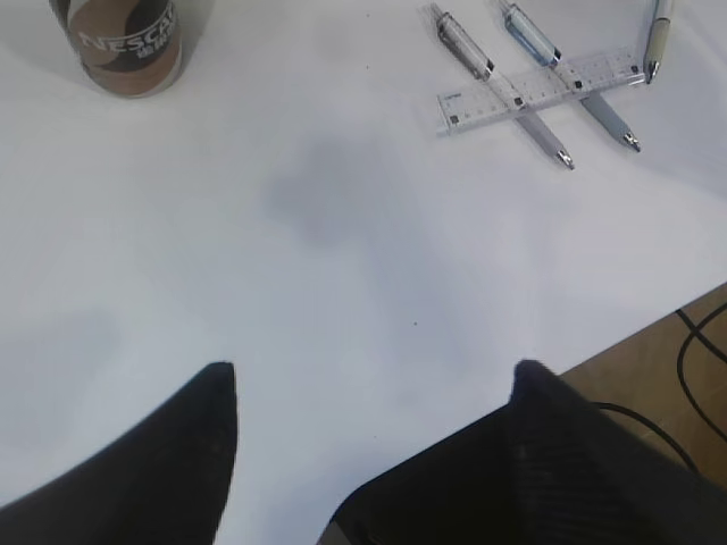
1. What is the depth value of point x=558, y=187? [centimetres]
It's roughly 39.1cm from the lens.
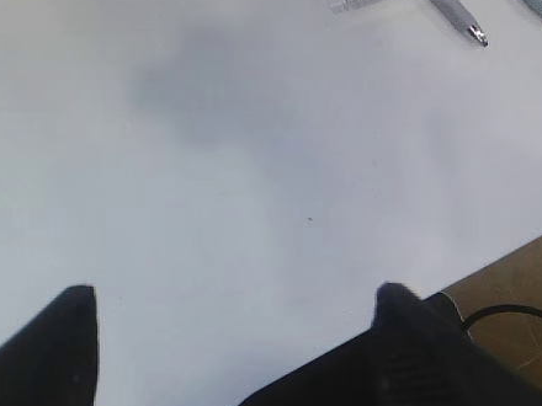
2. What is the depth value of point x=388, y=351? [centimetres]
It's roughly 11.2cm from the lens.
